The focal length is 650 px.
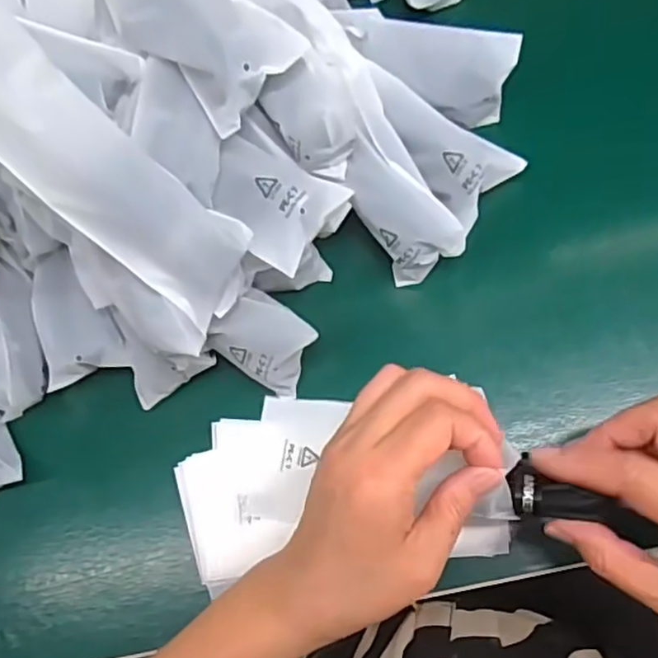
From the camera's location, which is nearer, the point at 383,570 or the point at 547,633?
the point at 383,570

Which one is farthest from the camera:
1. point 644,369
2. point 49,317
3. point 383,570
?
point 49,317

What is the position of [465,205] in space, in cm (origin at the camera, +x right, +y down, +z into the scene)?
(7.8, -6.3, 37.2)

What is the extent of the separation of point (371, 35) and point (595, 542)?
0.956ft

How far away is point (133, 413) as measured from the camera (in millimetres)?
390

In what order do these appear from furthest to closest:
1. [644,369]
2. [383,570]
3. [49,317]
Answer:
[49,317], [644,369], [383,570]

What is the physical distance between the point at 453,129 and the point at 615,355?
152mm

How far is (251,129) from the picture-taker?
365mm

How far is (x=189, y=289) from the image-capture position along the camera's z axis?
1.074ft

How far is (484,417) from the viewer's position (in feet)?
0.92

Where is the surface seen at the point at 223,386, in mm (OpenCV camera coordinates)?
(-60, 38, 385)

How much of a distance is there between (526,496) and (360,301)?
16.2cm

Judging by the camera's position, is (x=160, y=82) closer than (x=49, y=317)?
Yes

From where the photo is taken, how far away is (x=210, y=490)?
0.37 metres

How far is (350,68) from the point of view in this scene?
37.6 centimetres

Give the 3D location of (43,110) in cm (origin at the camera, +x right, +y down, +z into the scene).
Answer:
(-10.2, -7.5, 26.6)

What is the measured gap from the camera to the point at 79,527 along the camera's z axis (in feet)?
1.25

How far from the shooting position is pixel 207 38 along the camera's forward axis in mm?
334

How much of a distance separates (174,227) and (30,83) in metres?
0.07

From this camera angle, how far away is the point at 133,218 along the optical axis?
0.978 feet

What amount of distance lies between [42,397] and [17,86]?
19.7cm

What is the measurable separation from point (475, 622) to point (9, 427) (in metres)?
0.30
